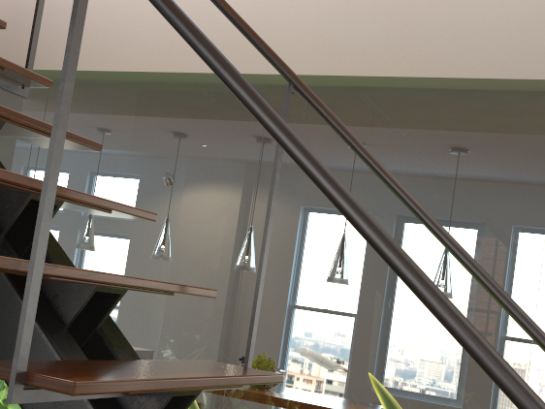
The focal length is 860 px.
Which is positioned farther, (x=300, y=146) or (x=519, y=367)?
(x=519, y=367)

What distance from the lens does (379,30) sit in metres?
3.40

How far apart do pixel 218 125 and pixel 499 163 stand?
123cm

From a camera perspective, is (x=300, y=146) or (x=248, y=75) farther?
(x=248, y=75)

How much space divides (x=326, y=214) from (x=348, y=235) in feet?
0.43

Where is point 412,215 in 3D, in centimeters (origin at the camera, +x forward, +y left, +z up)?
(337, -55, -4)

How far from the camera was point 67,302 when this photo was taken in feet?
5.46

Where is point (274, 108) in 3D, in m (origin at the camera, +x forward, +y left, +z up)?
(3.70, -0.01, 0.41)

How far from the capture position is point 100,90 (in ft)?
13.4

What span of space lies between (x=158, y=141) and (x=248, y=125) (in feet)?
1.49

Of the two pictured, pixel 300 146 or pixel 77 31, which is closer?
pixel 300 146

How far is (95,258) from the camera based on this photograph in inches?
155

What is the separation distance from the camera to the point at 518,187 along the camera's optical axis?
10.6 ft

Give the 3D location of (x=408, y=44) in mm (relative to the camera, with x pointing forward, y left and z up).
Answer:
(3336, -523, 616)

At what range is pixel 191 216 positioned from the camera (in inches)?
149

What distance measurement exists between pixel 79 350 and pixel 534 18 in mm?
2231

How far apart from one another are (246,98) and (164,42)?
2.73 meters

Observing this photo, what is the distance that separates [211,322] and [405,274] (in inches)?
105

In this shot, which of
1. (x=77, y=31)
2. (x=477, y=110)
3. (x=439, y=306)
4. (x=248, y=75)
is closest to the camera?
(x=439, y=306)

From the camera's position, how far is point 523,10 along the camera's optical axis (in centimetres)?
318

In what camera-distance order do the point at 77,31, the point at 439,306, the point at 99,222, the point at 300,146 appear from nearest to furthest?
the point at 439,306 → the point at 300,146 → the point at 77,31 → the point at 99,222

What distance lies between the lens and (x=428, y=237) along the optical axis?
3331 millimetres

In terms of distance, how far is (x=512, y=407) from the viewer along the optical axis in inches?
122
